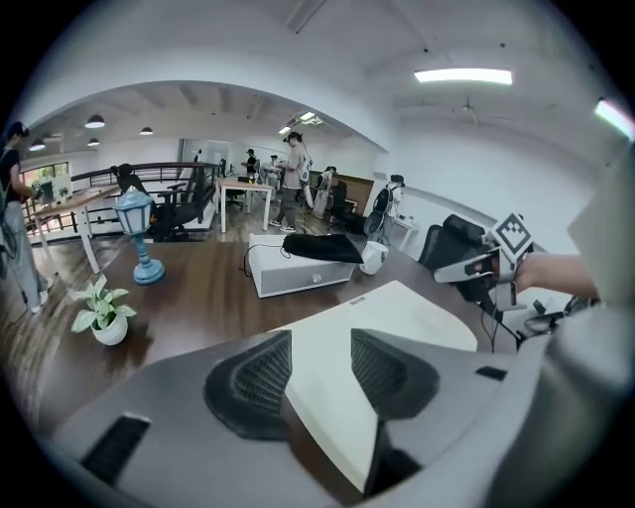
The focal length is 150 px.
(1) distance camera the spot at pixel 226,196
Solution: ~10.4 feet
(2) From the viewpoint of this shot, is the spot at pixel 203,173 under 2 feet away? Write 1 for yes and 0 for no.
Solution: 0
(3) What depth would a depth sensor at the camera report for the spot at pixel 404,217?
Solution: ~8.5 feet
